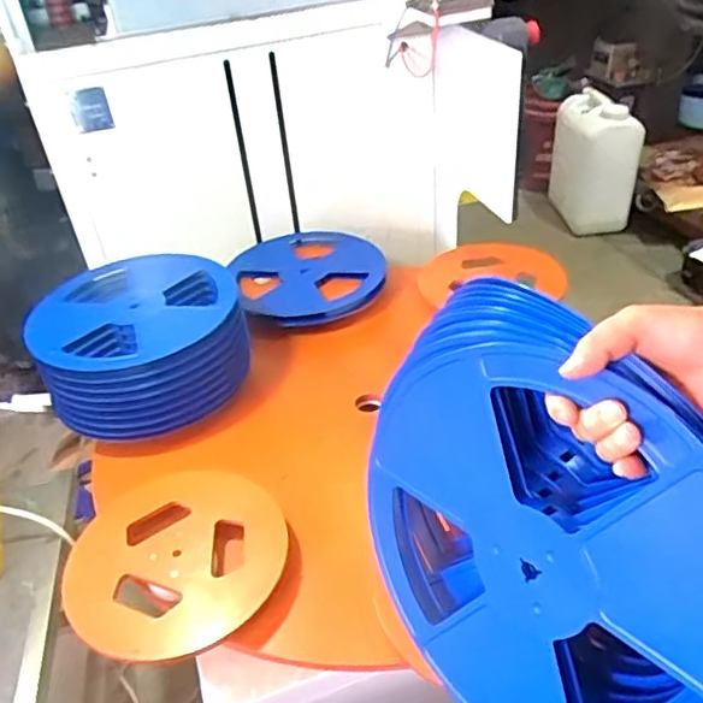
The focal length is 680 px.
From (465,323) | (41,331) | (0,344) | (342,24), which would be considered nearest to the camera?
(465,323)

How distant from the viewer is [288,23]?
4.294ft

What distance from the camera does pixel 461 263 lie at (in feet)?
4.417

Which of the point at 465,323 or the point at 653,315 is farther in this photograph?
the point at 465,323

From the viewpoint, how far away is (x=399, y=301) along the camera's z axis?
1301 mm

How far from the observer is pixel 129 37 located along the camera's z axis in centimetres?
118.6

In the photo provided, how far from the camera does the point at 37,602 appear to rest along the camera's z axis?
912 mm

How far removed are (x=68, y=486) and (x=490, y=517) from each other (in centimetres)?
84.4

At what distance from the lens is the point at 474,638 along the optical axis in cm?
54.0

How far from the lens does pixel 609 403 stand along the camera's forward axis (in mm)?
407

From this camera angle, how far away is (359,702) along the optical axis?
0.920 metres

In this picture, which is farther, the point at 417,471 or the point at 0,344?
the point at 0,344

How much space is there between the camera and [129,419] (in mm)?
1024

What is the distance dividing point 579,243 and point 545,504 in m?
2.210

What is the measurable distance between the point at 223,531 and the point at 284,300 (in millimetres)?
500

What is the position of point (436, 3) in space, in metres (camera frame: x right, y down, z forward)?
(0.138, -0.566, 1.111)

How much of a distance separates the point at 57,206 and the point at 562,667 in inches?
97.42

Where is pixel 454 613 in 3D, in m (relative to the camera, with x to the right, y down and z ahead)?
(0.085, 0.215, 0.562)

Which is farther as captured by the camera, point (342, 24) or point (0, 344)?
point (0, 344)

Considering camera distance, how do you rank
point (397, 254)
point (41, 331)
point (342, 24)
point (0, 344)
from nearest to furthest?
point (41, 331)
point (342, 24)
point (397, 254)
point (0, 344)

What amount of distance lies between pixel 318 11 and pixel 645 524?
1188 millimetres

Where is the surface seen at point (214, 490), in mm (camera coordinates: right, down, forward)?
(-192, 196, 963)

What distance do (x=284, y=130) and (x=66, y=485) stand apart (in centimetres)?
84.7
